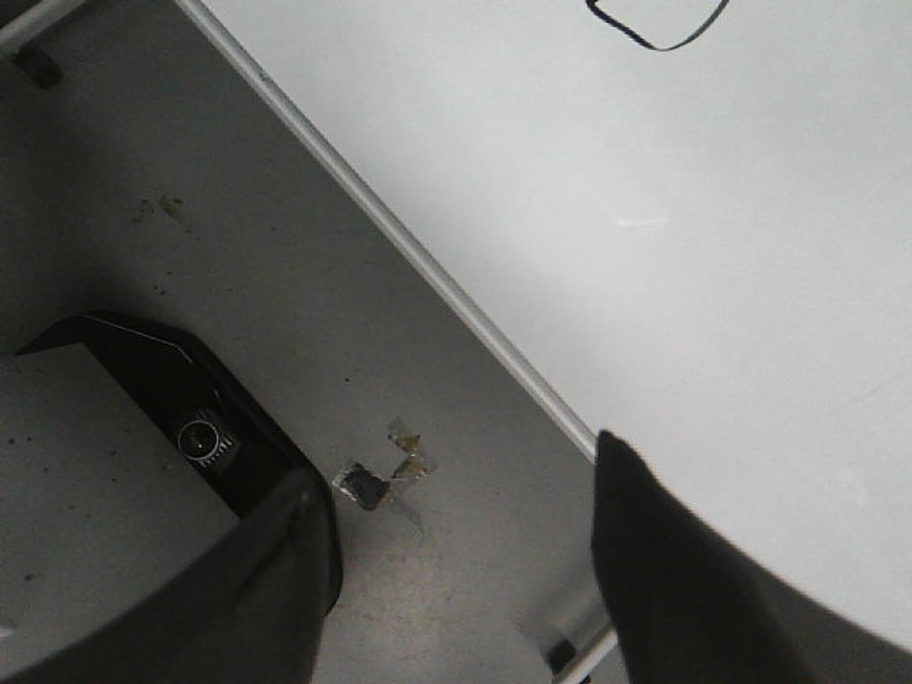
The edge strip at [428, 270] lies to the gripper's left.
In the gripper's forward direction, the gap from the tips to the edge strip at [428, 270] measures 331 millimetres.
